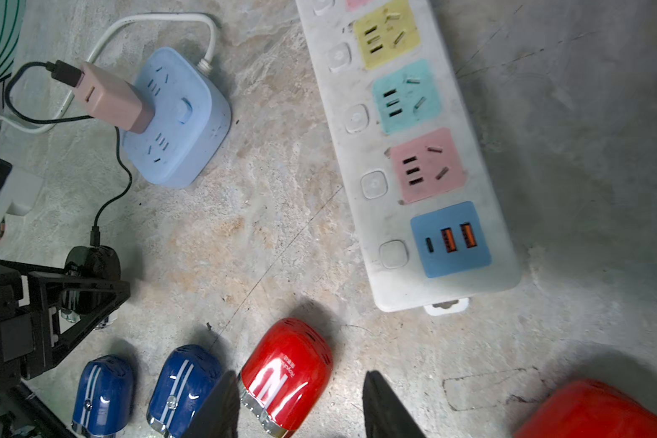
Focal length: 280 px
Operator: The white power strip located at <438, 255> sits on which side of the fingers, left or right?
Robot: Right.
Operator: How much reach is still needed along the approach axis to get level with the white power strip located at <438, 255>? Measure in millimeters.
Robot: 76 millimeters.
